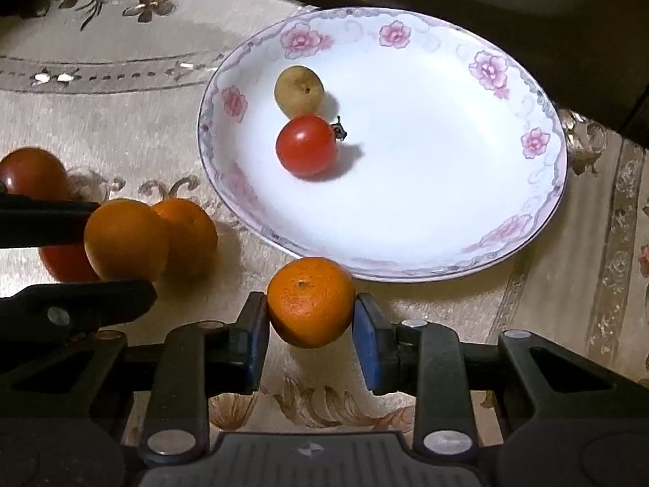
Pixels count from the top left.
Given the location of the cloth at x=96, y=75, the move that brings the orange at x=312, y=294 there in camera terms is 0.142 m left, 0.106 m up and 0.142 m forward.
Horizontally in the image, the cloth at x=96, y=75 is, relative to the red tomato at x=305, y=145, to the left.
the orange at x=312, y=294 is the destination; in depth from the camera, the red tomato at x=305, y=145 goes closer
Considering only the image's vertical axis, the way the red tomato at x=305, y=145 lies from the orange at x=312, y=294 is up.
